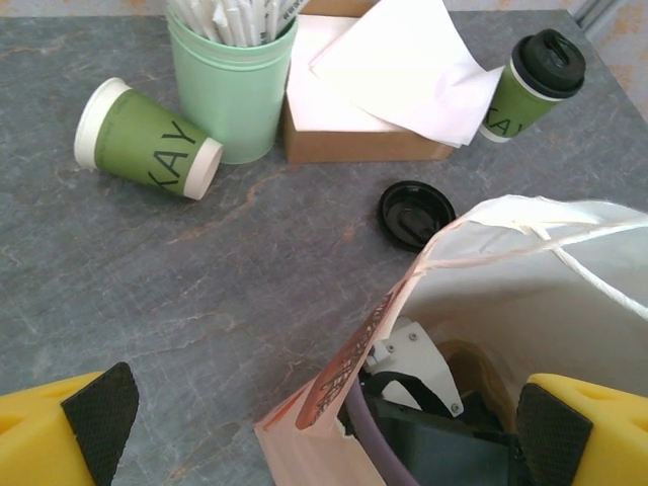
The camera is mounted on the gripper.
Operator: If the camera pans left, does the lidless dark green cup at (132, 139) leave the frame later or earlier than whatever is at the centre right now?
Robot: later
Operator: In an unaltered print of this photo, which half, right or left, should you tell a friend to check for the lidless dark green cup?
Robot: left
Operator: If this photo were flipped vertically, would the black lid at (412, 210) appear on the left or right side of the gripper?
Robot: right
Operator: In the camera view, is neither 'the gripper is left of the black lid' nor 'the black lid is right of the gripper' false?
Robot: yes
